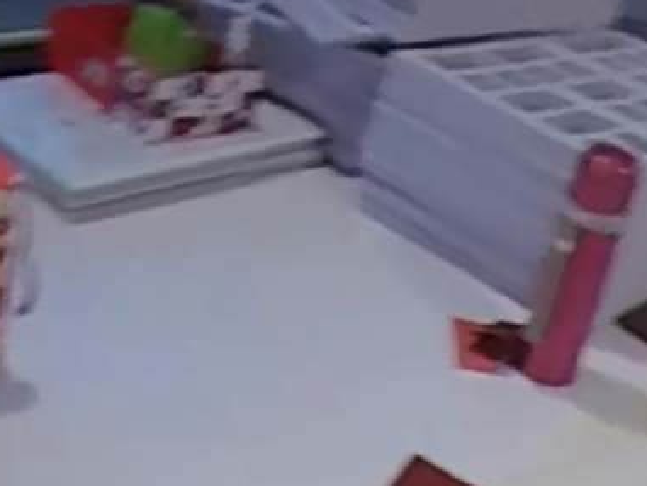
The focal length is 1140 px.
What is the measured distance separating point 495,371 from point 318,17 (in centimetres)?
57.8

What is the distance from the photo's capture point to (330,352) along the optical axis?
1256 mm

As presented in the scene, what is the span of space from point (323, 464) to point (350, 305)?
181mm

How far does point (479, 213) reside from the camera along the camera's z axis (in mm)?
1420

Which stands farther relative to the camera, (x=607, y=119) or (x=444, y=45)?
(x=444, y=45)

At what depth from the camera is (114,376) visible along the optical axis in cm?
132.3

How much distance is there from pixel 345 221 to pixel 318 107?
18.5 centimetres

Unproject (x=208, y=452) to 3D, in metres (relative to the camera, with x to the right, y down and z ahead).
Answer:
(-0.129, 0.234, 1.259)

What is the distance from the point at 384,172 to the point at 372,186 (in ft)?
0.16

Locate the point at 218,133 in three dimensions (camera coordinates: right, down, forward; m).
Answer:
(-0.136, -0.141, 1.466)

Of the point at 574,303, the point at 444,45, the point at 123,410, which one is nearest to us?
the point at 574,303

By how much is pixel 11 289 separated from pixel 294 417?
377 mm

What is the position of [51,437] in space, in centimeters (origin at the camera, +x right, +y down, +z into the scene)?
(-31.4, 22.5, 130.5)

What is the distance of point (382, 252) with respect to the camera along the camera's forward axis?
1.38 m

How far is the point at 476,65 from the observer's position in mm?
1480

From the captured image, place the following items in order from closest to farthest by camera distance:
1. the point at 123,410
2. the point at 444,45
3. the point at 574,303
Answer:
the point at 574,303 < the point at 123,410 < the point at 444,45

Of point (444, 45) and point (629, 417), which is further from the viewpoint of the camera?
point (444, 45)

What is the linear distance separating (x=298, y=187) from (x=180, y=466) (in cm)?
42.9

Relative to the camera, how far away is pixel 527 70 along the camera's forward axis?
143.2cm

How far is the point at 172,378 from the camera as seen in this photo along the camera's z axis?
1.31m

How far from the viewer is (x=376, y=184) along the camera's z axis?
1499 mm

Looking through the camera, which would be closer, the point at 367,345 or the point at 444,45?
the point at 367,345

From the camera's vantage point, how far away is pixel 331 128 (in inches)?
59.62
